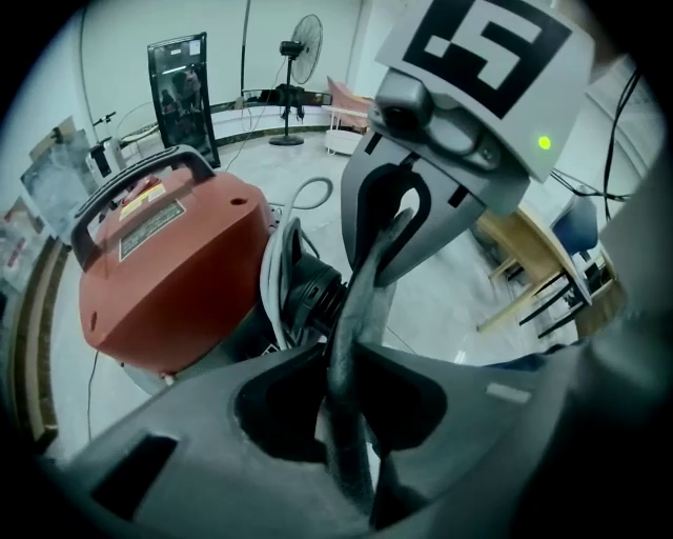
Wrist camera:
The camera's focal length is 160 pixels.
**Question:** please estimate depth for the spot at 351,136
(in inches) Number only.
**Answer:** 53.5

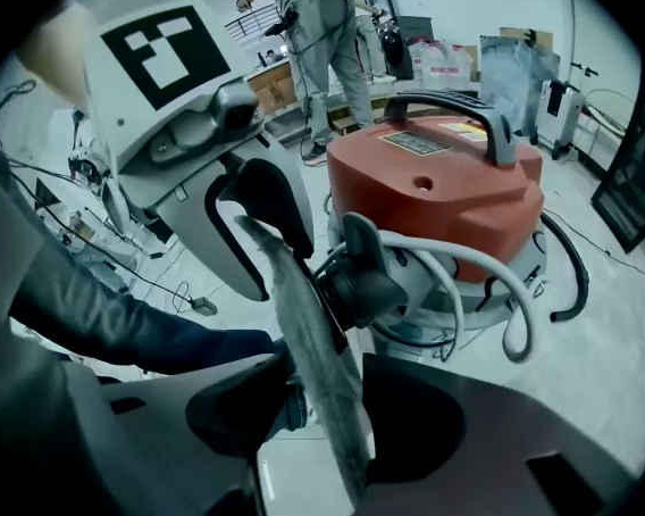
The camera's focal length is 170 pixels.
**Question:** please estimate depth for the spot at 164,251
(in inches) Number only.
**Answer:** 51.5

